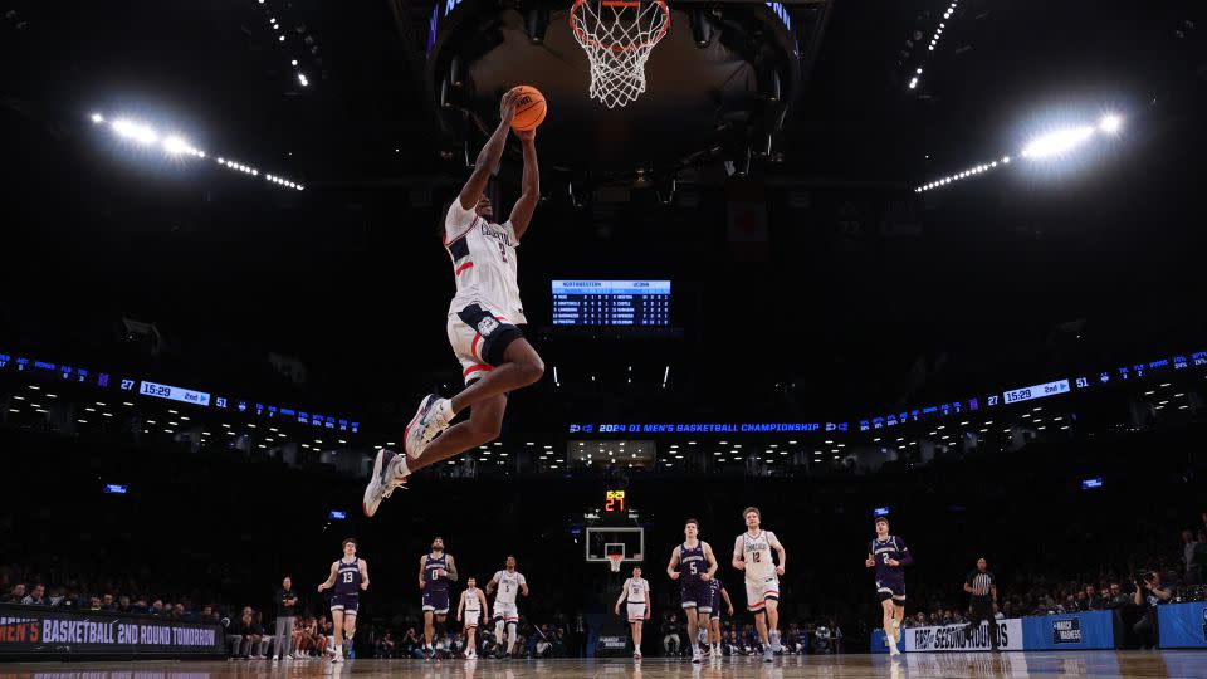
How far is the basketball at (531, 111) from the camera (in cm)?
639.1
